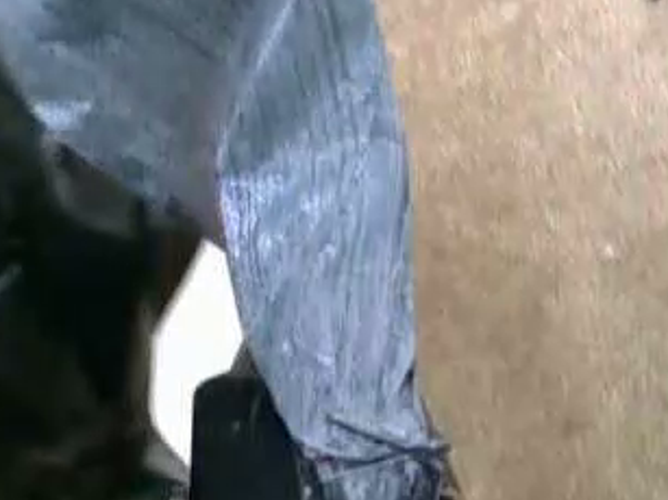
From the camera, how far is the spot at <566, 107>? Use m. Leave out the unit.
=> 0.452
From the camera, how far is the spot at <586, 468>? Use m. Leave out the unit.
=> 0.369
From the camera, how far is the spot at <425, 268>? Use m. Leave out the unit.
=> 0.434
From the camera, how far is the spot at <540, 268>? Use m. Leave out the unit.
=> 0.418
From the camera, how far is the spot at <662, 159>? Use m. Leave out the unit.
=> 0.425
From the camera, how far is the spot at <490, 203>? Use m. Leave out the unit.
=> 0.442
